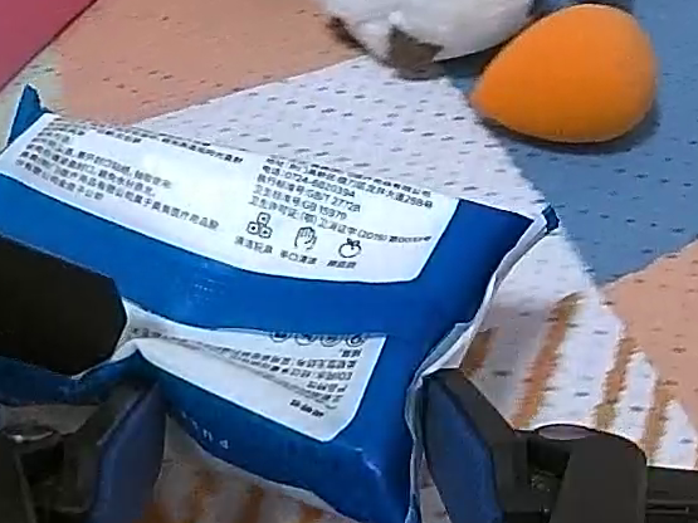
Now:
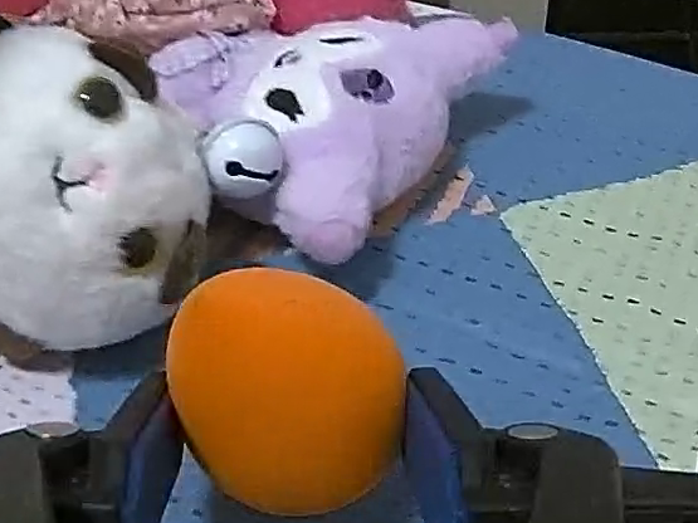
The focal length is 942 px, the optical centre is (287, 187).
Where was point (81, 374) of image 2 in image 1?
[454, 79]
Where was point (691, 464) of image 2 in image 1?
out of view
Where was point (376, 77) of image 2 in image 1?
out of view
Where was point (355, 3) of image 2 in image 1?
out of view
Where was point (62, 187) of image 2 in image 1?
out of view
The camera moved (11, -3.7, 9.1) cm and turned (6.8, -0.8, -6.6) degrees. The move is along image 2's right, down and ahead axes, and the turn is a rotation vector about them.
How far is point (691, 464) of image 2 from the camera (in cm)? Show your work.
In image 1: out of view, so can't triangulate
Depth ~ 18.2 cm
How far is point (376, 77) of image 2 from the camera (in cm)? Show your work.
In image 1: out of view, so can't triangulate
Depth ~ 25.3 cm
